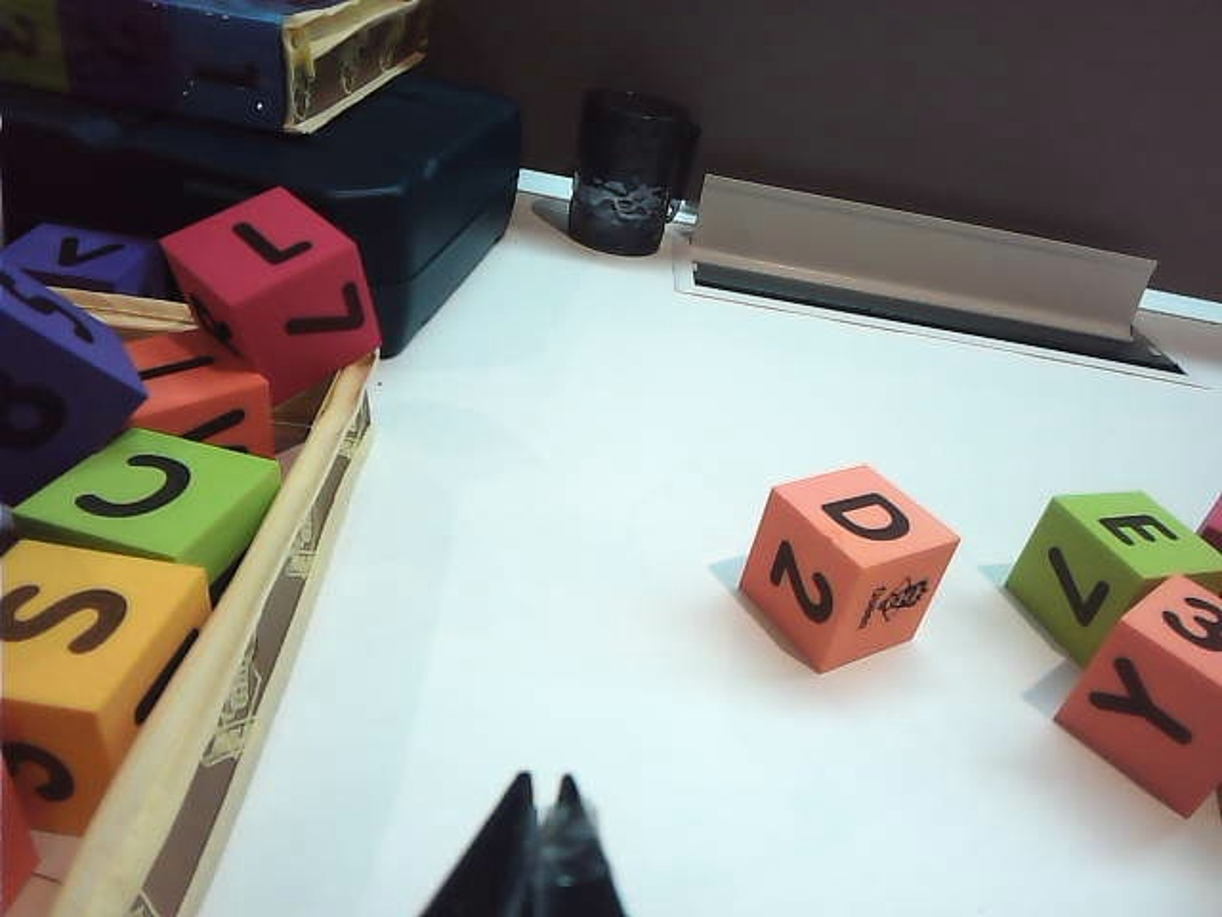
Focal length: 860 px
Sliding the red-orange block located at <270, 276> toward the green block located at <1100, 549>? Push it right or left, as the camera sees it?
Right

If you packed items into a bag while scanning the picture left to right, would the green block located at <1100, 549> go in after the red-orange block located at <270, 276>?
Yes

